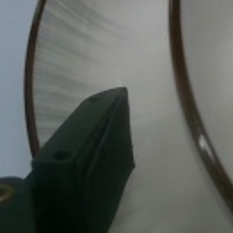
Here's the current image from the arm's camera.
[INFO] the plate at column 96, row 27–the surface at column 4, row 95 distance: 4.0 cm
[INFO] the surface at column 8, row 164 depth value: 13.5 cm
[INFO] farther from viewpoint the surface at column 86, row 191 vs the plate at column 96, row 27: the plate at column 96, row 27
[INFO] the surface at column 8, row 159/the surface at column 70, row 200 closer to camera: the surface at column 70, row 200
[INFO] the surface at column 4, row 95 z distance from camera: 14.2 cm
